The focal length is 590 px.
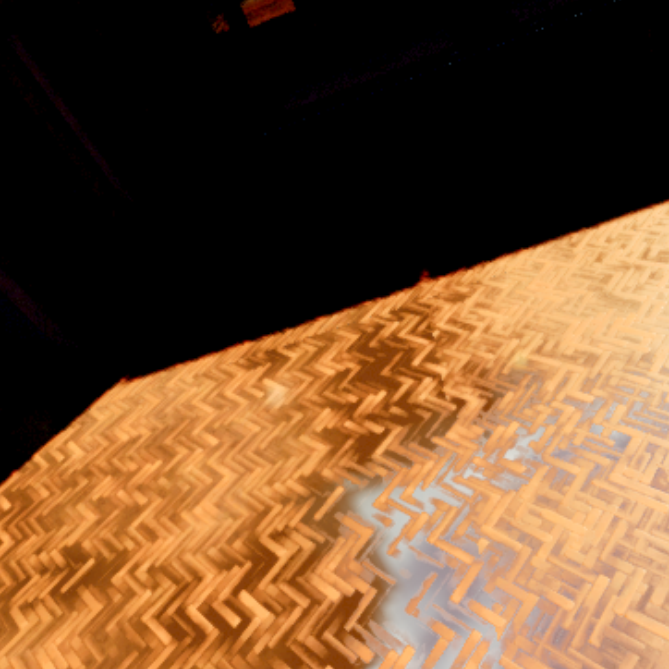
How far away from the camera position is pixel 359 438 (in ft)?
18.0

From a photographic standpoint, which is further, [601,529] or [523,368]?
[523,368]

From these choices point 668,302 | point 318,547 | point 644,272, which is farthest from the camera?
point 644,272

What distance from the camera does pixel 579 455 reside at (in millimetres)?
4377

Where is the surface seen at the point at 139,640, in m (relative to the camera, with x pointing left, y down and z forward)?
(1.53, 2.48, 4.85)

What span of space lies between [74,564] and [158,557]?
0.94 metres

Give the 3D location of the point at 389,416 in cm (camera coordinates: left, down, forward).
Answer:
(-54, 80, 553)

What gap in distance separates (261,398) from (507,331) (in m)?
2.70

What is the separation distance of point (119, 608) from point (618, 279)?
18.0 feet

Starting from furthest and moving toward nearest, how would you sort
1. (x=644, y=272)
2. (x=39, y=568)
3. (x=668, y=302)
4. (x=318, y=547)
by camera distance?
(x=39, y=568) → (x=644, y=272) → (x=668, y=302) → (x=318, y=547)

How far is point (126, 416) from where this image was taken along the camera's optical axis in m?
7.25

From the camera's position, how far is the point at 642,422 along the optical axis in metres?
4.36

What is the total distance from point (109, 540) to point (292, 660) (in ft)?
8.16

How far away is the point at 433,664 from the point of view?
12.2ft

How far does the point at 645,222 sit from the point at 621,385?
7.71 feet

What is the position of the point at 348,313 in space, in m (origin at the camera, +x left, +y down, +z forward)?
(-0.20, -0.22, 7.03)

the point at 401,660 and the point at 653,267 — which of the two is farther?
the point at 653,267

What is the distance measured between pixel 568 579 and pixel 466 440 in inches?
58.5

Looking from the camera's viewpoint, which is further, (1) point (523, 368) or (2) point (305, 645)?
(1) point (523, 368)

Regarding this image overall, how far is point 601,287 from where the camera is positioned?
18.5 feet

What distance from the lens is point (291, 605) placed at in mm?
4494

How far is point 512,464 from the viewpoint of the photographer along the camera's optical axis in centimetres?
457

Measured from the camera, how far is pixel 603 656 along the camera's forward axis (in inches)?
130
